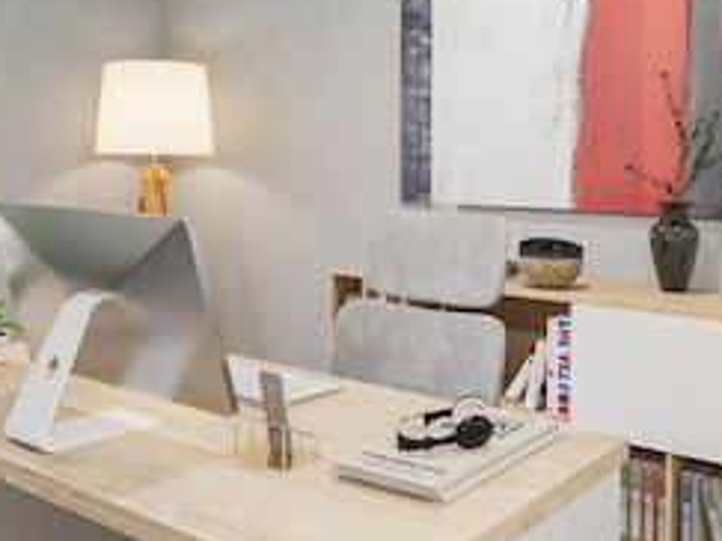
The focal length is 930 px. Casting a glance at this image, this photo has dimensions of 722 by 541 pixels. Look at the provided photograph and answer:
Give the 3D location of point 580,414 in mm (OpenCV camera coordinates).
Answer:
(597, 398, 2705)

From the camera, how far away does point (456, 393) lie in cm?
215

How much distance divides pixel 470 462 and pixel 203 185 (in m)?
2.93

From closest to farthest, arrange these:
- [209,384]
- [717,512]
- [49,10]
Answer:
[209,384]
[717,512]
[49,10]

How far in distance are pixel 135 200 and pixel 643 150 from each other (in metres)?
2.25

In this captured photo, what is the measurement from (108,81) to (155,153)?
0.39 m

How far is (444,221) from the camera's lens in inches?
89.1

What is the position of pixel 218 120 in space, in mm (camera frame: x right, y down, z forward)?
(-646, -670, 4044)

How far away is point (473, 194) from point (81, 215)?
2.00 metres

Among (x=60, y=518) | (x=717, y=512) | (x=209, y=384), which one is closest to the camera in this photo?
(x=209, y=384)

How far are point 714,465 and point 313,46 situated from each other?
210 centimetres

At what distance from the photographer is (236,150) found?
399cm

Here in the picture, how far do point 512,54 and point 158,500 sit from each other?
2.30 m

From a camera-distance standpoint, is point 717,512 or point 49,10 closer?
point 717,512

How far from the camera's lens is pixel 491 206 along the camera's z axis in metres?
3.28

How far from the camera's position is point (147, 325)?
1507mm

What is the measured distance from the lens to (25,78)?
3587mm

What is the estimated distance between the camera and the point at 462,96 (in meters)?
3.30

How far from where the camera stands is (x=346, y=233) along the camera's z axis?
12.0 ft

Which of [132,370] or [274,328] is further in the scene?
[274,328]

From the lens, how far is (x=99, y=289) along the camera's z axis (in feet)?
5.07

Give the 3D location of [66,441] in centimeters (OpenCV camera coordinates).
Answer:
(-51, 29, 154)
